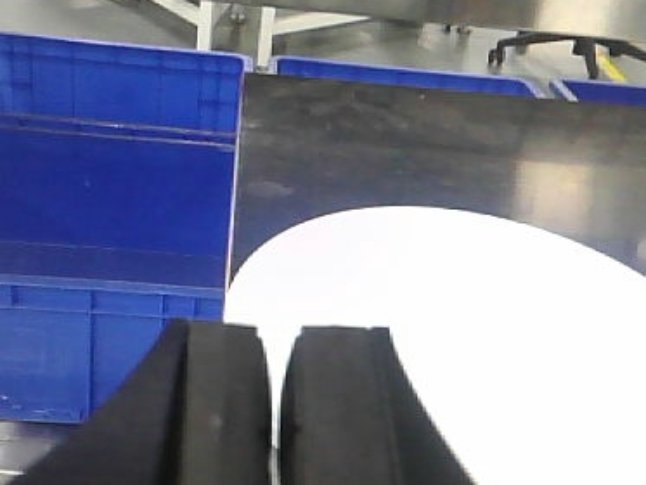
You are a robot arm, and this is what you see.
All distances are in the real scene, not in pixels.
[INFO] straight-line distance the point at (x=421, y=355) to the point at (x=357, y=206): 0.112 meters
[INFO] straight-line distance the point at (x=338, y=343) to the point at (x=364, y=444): 0.017 meters
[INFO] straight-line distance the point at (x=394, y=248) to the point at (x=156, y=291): 0.435 meters
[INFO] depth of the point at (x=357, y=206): 0.443 meters
